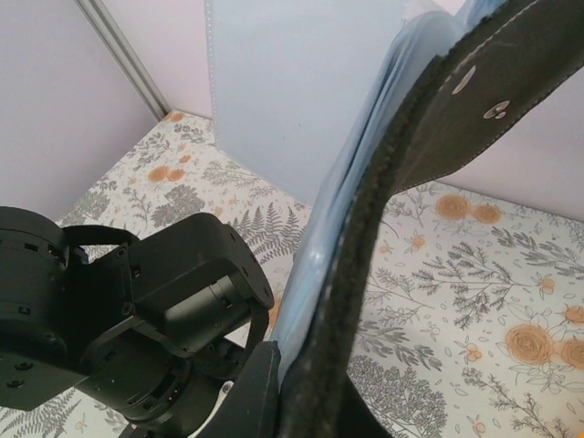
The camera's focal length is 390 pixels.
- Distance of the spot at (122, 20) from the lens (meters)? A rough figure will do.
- The camera is 0.68 m from the spot at (122, 20).
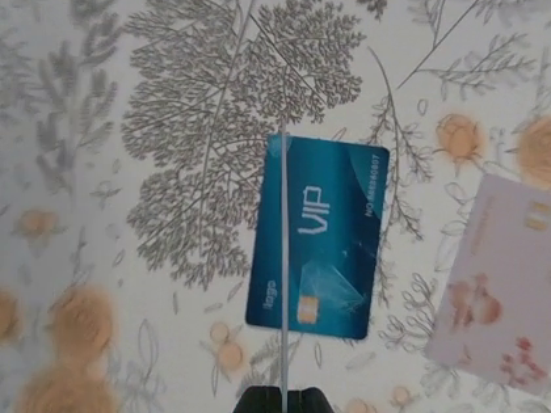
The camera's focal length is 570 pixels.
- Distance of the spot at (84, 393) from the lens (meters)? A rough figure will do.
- The camera is 0.25 m from the spot at (84, 393).
